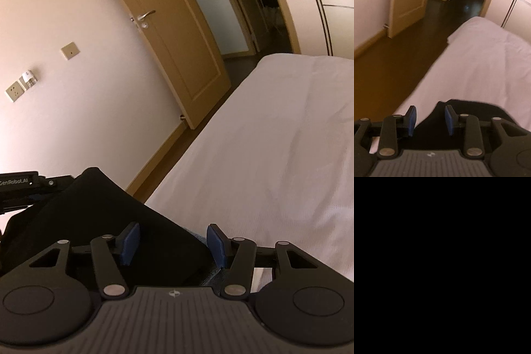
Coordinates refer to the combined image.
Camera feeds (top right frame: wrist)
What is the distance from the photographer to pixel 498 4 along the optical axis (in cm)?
154.7

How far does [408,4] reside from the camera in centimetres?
147.9

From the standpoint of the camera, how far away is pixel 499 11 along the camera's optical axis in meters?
1.610

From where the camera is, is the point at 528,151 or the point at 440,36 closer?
the point at 528,151

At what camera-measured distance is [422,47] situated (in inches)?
61.22

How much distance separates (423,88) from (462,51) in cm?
28.9

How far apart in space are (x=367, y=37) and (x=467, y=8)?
2432mm

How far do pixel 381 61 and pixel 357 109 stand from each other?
52.0 centimetres

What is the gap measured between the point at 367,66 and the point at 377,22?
0.470 meters

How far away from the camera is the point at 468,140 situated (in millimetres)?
74

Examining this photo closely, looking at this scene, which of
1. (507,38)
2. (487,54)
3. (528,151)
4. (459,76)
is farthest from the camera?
(507,38)

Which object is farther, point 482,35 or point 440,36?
point 440,36

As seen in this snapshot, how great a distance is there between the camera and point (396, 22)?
1.451 meters

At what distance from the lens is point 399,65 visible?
4.275ft

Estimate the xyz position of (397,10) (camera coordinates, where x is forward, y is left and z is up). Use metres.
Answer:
(1.331, 0.457, 0.795)

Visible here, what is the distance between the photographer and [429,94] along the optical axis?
0.437m

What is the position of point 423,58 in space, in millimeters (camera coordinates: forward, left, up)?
(1451, 183, 292)
